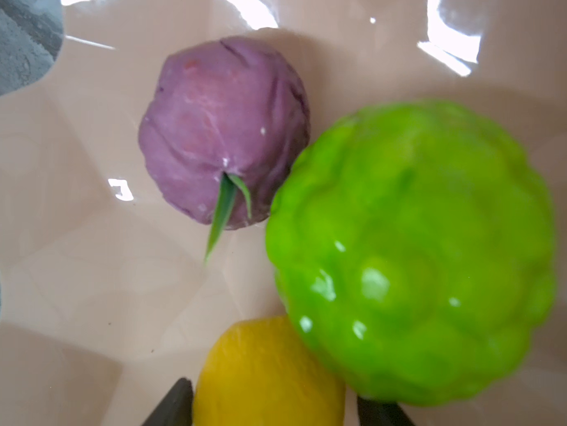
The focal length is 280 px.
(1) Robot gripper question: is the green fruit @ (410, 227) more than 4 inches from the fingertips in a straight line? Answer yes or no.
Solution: no
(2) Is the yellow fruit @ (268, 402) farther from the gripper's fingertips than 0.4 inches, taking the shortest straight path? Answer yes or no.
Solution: yes
